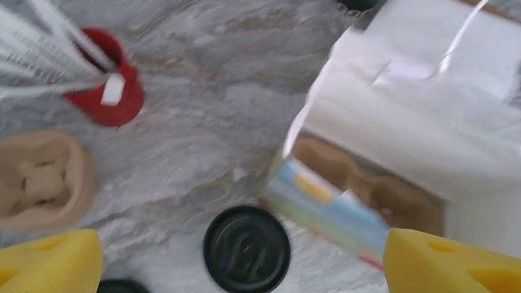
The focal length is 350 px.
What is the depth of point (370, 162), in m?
0.46
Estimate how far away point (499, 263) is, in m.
0.07
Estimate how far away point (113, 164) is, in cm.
49.2
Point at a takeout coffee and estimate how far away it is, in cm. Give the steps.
Location: (247, 251)
Edges: (202, 251), (291, 251)
Apparent size = 291 - 202 = 89 px
Physical size: about 8.7 cm
Depth = focal length * physical size / apparent size = 350 * 8.7 / 89 = 34.2 cm
